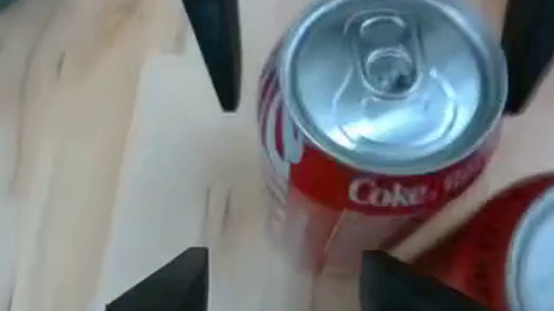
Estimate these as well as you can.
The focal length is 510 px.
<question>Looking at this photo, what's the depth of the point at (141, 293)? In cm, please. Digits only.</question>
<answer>8.0</answer>
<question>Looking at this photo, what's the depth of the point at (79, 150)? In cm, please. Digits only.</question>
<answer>25.0</answer>
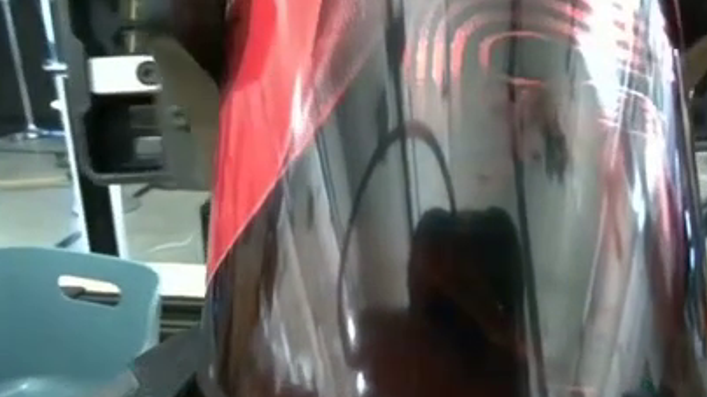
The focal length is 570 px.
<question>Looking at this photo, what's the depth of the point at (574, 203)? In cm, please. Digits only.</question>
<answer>6.6</answer>
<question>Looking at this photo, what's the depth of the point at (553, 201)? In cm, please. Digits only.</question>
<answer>6.6</answer>
